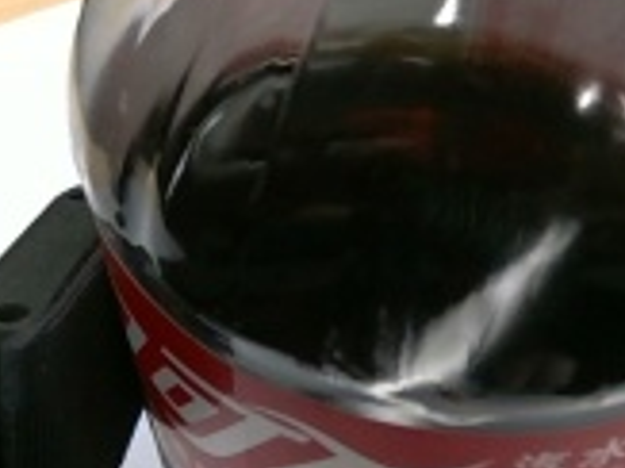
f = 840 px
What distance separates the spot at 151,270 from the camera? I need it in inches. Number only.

2.8

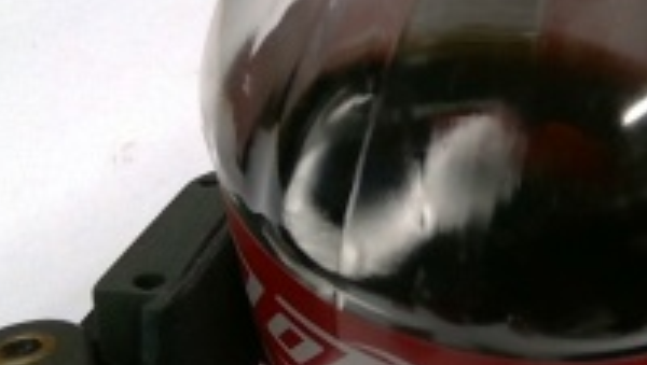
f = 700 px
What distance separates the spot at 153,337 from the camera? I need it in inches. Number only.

3.0

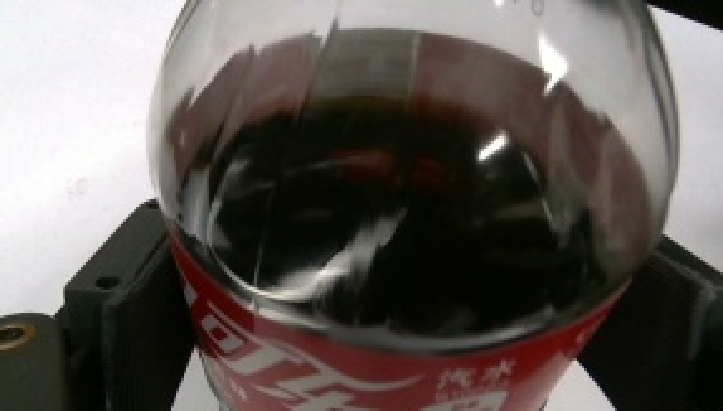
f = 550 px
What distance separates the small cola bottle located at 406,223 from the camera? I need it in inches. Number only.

2.4

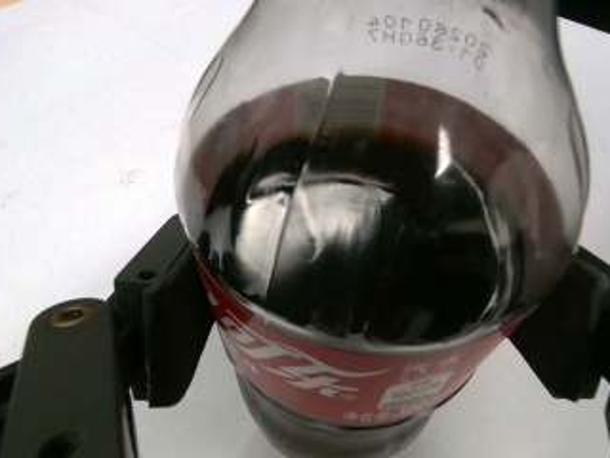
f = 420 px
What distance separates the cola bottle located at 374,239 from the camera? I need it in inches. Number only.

2.6

